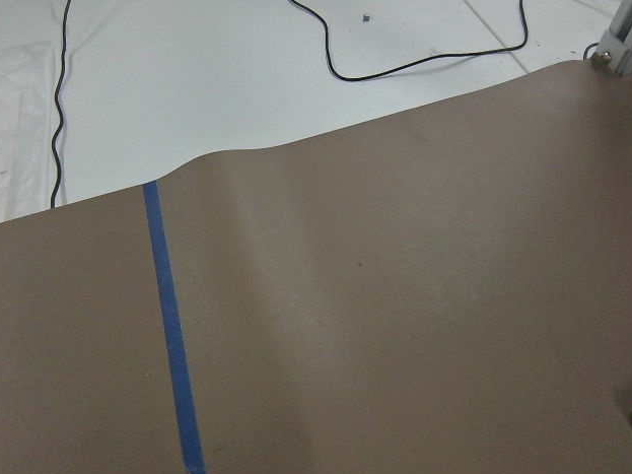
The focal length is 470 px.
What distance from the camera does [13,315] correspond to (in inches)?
11.61

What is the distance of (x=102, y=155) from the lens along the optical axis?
0.508 meters

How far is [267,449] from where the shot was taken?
0.244 meters

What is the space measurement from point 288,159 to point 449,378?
7.35 inches

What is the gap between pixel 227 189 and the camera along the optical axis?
0.336m

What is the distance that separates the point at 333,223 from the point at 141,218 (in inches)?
5.23

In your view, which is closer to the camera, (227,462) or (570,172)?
(227,462)

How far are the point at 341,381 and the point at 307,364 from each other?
21 mm

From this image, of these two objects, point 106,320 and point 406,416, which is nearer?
point 406,416

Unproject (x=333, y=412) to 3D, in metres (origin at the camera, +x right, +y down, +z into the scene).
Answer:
(0.009, 0.094, 0.252)

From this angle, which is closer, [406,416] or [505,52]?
[406,416]

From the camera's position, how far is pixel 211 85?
0.558 meters

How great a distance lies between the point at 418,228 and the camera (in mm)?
310

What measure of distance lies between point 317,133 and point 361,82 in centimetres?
9.2

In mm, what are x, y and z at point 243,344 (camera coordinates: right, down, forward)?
(-42, 63, 275)

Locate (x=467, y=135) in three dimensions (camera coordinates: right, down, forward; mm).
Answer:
(112, -75, 349)

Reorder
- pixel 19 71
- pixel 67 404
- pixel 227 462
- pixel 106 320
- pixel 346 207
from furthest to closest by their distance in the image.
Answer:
1. pixel 19 71
2. pixel 346 207
3. pixel 106 320
4. pixel 67 404
5. pixel 227 462

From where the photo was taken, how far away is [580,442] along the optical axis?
23.6cm

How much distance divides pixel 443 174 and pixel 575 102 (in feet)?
0.417

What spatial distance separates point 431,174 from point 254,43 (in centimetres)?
36.6

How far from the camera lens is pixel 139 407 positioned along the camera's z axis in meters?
0.260

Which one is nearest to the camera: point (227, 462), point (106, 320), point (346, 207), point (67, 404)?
point (227, 462)

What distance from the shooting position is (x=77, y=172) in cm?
49.8
